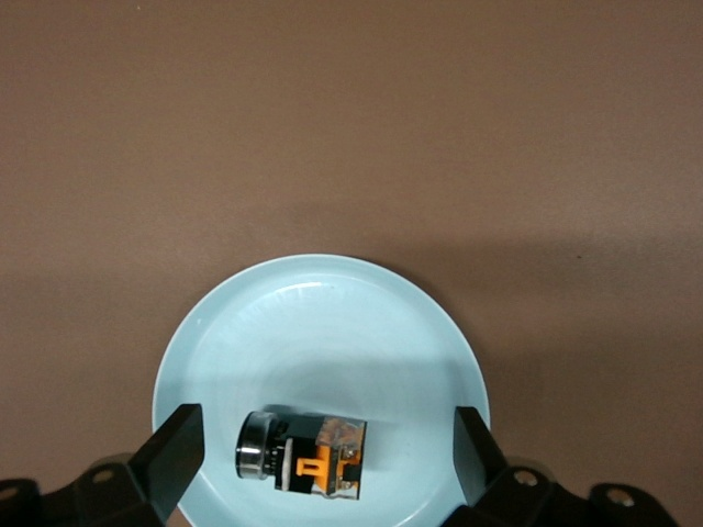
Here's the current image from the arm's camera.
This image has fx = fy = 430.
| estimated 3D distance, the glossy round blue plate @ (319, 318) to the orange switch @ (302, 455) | 7.3 cm |
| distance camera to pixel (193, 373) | 24.9 cm |
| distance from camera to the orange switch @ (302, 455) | 21.7 cm |
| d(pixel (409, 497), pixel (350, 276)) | 13.3 cm |
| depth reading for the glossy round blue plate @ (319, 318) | 24.6 cm |
